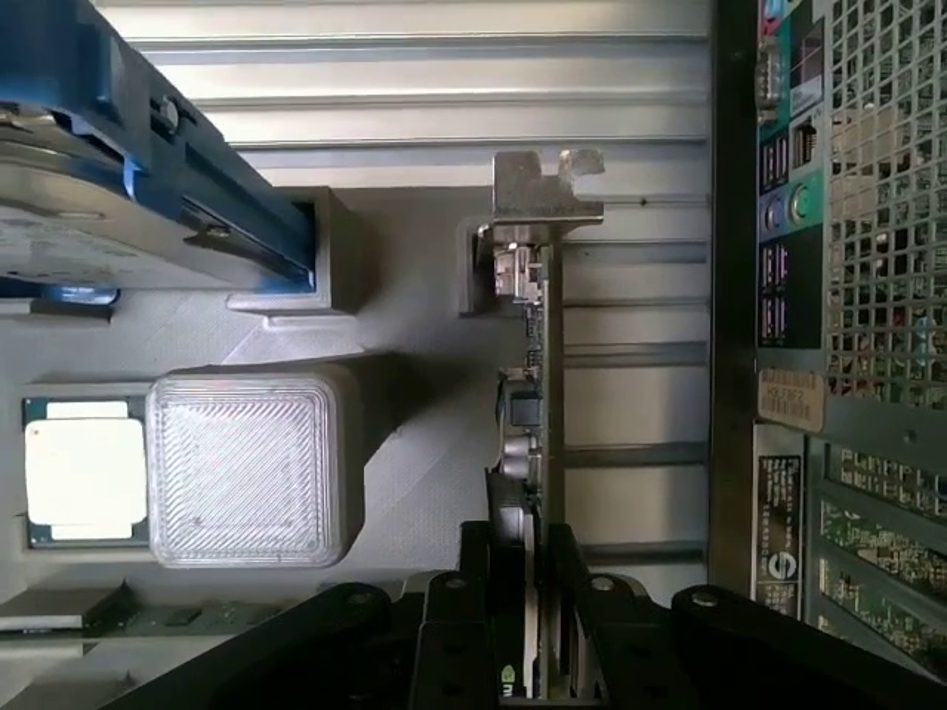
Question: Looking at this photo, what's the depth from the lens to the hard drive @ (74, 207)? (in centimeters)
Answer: 10.5

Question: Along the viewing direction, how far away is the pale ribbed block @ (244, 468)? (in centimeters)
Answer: 7.9

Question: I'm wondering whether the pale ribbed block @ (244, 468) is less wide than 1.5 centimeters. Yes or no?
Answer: no

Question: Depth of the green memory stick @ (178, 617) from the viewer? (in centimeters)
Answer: 21.1

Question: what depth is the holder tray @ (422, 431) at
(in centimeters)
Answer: 22.3

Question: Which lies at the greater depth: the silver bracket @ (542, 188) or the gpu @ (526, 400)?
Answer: gpu

